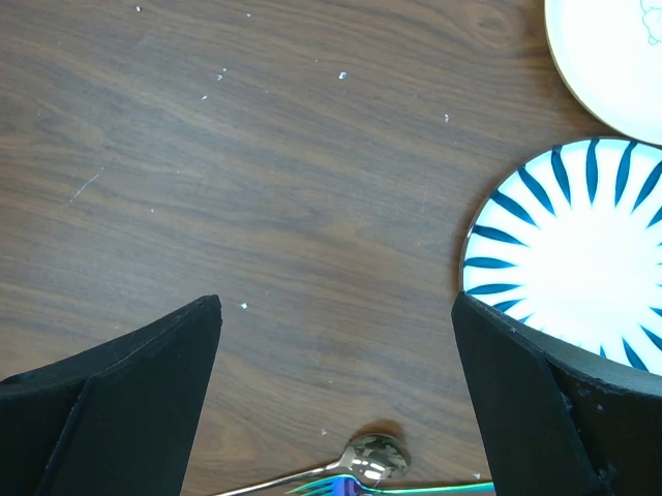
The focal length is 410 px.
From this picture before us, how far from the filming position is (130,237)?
0.325 meters

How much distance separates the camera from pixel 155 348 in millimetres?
97

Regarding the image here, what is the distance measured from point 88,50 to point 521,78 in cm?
33.7

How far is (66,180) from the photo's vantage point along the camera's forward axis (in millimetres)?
324

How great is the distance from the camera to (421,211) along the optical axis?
315mm

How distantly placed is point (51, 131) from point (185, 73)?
0.119 m

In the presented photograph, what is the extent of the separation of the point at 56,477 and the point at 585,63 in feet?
1.206

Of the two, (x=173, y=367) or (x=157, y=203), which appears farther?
(x=157, y=203)

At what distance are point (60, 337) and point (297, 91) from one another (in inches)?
10.96

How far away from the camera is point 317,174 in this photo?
1.037ft

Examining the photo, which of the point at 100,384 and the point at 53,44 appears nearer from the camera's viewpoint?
the point at 100,384

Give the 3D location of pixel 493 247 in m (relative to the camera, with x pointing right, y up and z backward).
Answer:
(0.116, 0.005, -0.305)

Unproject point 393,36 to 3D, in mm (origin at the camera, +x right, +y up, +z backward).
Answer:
(41, 166, -307)

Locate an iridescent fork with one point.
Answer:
(341, 485)

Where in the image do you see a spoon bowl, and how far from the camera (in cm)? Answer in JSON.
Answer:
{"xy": [377, 455], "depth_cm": 30.8}

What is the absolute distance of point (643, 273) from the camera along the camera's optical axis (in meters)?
0.307

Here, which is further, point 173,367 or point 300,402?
point 300,402

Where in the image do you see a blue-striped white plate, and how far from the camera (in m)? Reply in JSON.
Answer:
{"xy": [579, 258], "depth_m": 0.308}

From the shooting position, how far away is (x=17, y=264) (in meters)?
0.330

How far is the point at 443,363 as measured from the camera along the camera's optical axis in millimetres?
322
